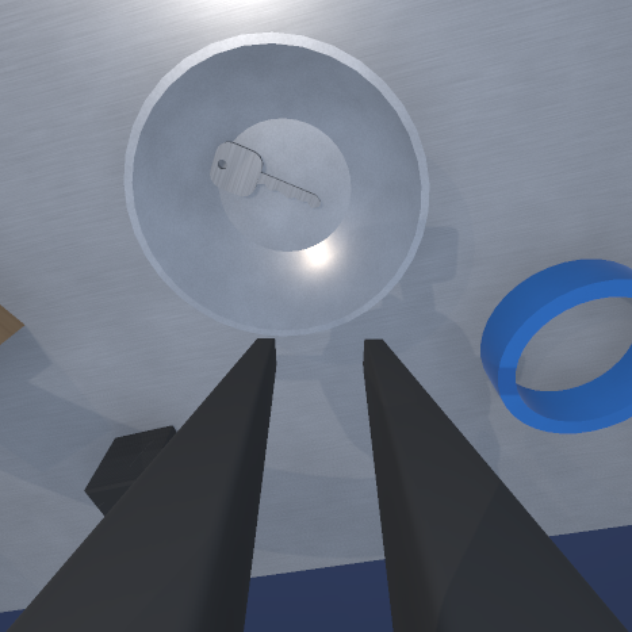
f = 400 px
Query: State the lateral offset of the bowl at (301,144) with respect to the gripper tips. Measure in centimetres.
Result: Left 0.8 cm
Query: State the lateral offset of the key with respect to the gripper tips. Measure in centimetres.
Result: Left 3.0 cm
Query: State the lateral offset of the roll of tape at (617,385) with respect to the gripper tips. Measure in centimetres.
Result: Right 16.4 cm
Query: State the lateral offset of the point at (548,487) with respect to the gripper tips. Measure in centimetres.
Result: Right 15.6 cm
